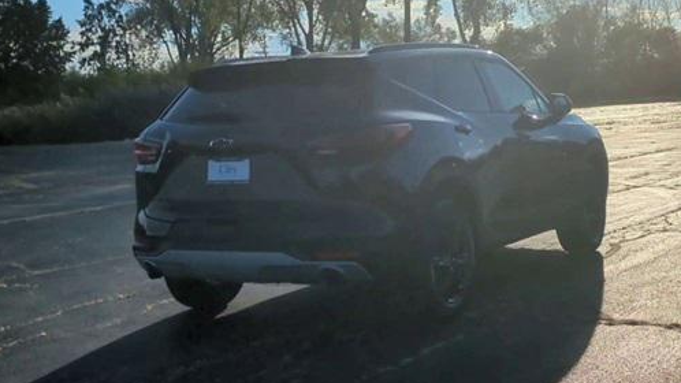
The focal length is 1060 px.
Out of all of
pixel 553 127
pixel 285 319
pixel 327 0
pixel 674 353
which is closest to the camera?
pixel 674 353

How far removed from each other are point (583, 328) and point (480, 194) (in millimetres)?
1133

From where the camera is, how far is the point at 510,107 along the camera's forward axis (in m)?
7.93

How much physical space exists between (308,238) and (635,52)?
222ft

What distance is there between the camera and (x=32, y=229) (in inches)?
481

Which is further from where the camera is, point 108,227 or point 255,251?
point 108,227

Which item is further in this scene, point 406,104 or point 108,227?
point 108,227

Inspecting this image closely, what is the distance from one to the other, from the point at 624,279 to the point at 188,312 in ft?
10.8

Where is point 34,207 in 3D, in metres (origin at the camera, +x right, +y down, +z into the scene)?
(-4.19, 0.22, 14.59)

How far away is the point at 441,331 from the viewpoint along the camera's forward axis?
6.60 meters

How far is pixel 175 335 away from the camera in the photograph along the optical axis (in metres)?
6.79

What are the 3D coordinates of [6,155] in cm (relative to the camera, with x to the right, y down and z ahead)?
(-913, -99, 2912)

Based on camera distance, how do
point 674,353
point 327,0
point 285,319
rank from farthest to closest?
point 327,0 > point 285,319 > point 674,353

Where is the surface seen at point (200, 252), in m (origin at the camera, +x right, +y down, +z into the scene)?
(-0.82, 0.36, 6.23)

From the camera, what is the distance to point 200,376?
18.9 feet

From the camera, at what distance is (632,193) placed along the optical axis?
1377 cm

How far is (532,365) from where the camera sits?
18.9ft

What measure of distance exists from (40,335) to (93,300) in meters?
1.12

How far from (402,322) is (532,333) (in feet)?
2.87

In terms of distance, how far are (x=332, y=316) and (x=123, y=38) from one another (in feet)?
244

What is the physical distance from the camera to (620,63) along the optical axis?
6897cm

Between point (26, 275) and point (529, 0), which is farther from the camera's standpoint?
point (529, 0)

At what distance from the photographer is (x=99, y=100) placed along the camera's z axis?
1655 inches
